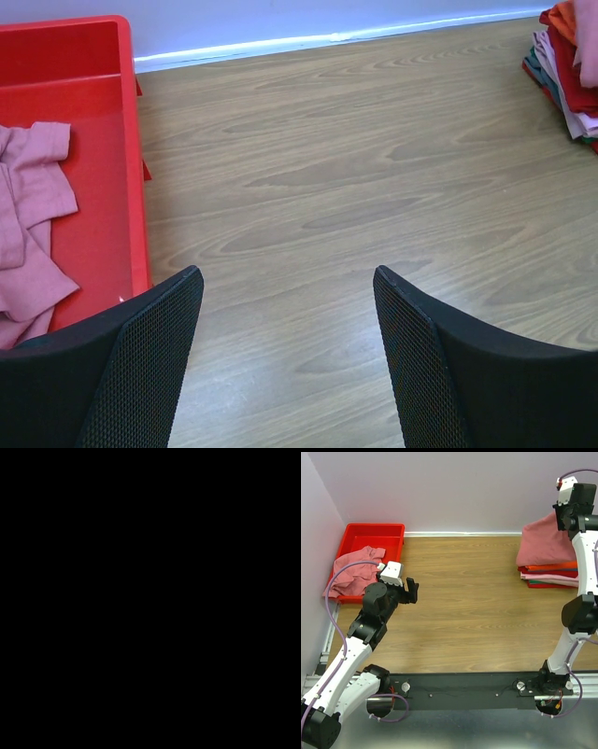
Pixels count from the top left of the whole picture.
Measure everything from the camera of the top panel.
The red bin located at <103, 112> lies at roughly 48.2 cm from the camera.
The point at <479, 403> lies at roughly 6.3 cm from the camera.
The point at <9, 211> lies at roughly 37.8 cm from the camera.
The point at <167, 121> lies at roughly 48.7 cm from the camera.
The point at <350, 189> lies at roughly 45.4 cm from the camera.
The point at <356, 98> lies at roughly 53.1 cm from the camera.
